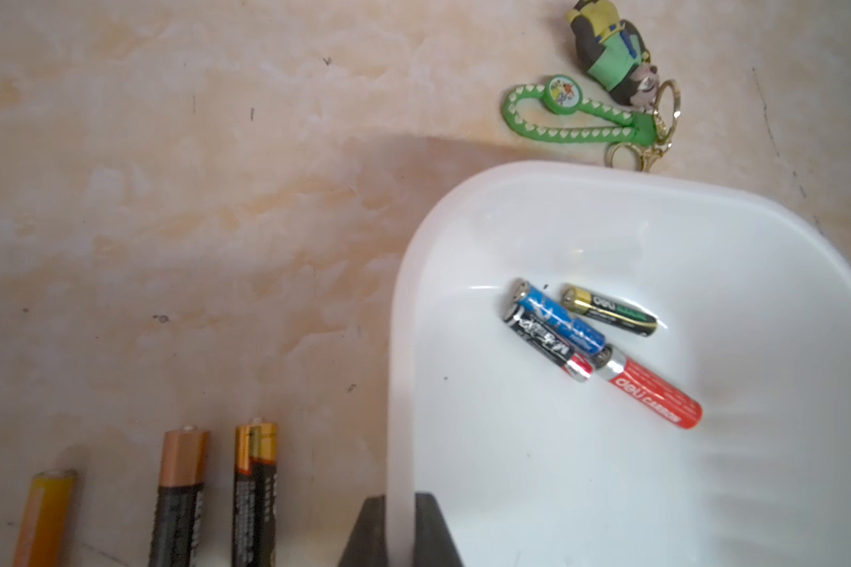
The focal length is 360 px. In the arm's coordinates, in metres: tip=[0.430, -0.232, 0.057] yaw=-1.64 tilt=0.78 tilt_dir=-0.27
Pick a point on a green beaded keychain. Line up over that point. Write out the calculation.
Green beaded keychain: pixel (639, 133)
Spot straight below the gripper: (396, 513)
Error right in the image ~ 0.146 m
Error up in the image ~ 0.166 m
Image right, in the arm's axes = (cos(yaw), sin(yaw)) = (cos(-1.64), sin(-1.64)) = (-0.069, -0.998)
Image up, in the arm's axes = (-sin(yaw), cos(yaw)) = (0.998, -0.069)
Move = error right * image right + error up * image up = 0.146 * (-0.069, -0.998) + 0.166 * (0.998, -0.069) = (0.156, -0.157) m
Target = tip + move = (0.430, -0.232) + (0.156, -0.157) = (0.586, -0.389) m
Distance to move = sqrt(0.156**2 + (-0.157)**2) = 0.221 m
Already lined up (within 0.02 m)? 0.221 >= 0.02, so no
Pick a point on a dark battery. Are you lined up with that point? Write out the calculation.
Dark battery: pixel (255, 479)
Spot straight below the gripper: (396, 513)
Error right in the image ~ -0.042 m
Error up in the image ~ 0.005 m
Image right, in the arm's axes = (cos(yaw), sin(yaw)) = (cos(-1.64), sin(-1.64)) = (-0.069, -0.998)
Image up, in the arm's axes = (-sin(yaw), cos(yaw)) = (0.998, -0.069)
Move = error right * image right + error up * image up = -0.042 * (-0.069, -0.998) + 0.005 * (0.998, -0.069) = (0.008, 0.042) m
Target = tip + move = (0.430, -0.232) + (0.008, 0.042) = (0.438, -0.190) m
Distance to move = sqrt(0.008**2 + 0.042**2) = 0.043 m
Lined up (within 0.02 m)? 0.043 >= 0.02, so no
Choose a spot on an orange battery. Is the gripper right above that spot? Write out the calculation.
Orange battery: pixel (40, 536)
Spot straight below the gripper: (396, 513)
Error right in the image ~ -0.106 m
Error up in the image ~ -0.009 m
Image right, in the arm's axes = (cos(yaw), sin(yaw)) = (cos(-1.64), sin(-1.64)) = (-0.069, -0.998)
Image up, in the arm's axes = (-sin(yaw), cos(yaw)) = (0.998, -0.069)
Move = error right * image right + error up * image up = -0.106 * (-0.069, -0.998) + (-0.009) * (0.998, -0.069) = (-0.002, 0.106) m
Target = tip + move = (0.430, -0.232) + (-0.002, 0.106) = (0.428, -0.126) m
Distance to move = sqrt((-0.002)**2 + 0.106**2) = 0.106 m
Lined up (within 0.02 m)? 0.106 >= 0.02, so no
